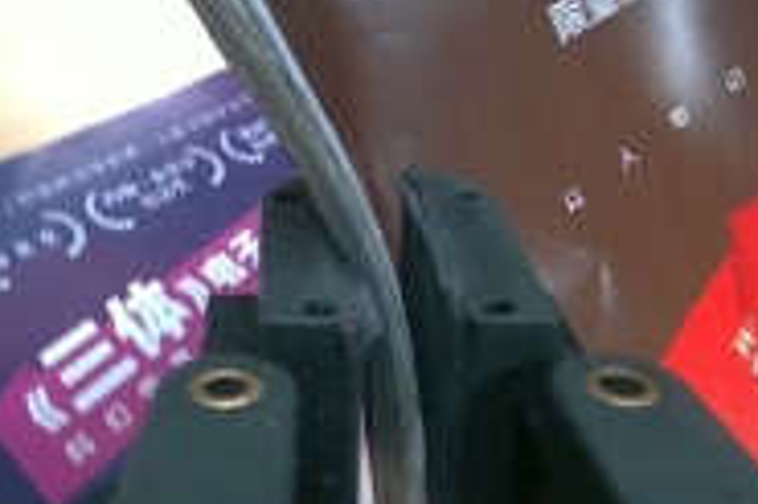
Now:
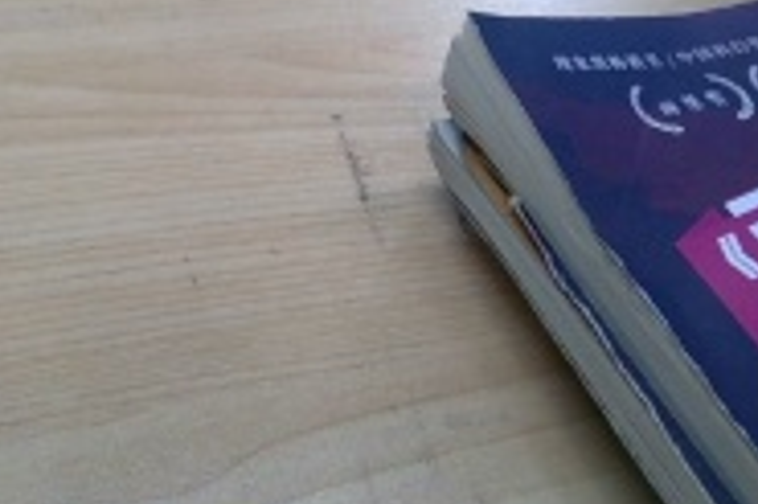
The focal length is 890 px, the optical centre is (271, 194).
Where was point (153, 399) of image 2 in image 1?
out of view
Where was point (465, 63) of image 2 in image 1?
out of view
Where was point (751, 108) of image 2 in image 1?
[83, 241]
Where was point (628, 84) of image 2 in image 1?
out of view
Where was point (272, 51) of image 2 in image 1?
out of view
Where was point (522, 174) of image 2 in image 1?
out of view
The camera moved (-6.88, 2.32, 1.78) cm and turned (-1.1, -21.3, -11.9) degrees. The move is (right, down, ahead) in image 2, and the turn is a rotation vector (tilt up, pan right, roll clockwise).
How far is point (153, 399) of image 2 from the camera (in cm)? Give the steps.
Match in image 1: out of view, so can't triangulate
Depth by eye ≈ 16.7 cm
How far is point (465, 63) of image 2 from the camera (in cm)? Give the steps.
Match in image 1: out of view, so can't triangulate
Depth by eye ≈ 18.0 cm
